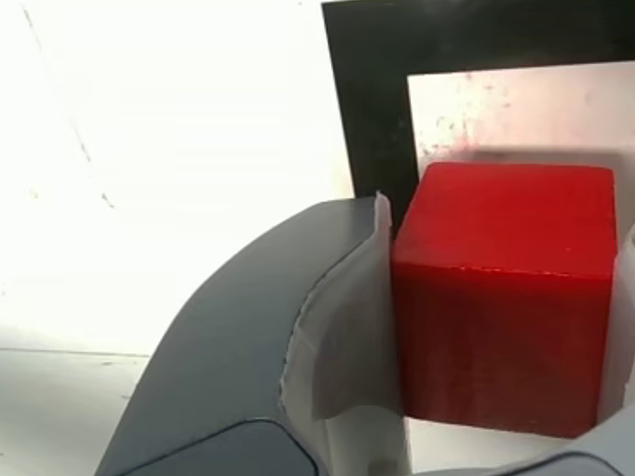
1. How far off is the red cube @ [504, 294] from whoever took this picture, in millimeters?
116mm
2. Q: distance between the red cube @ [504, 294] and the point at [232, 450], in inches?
2.4in
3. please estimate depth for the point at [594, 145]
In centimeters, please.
15.6cm
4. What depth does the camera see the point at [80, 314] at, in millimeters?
239mm
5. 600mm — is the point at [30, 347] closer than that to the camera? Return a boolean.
True
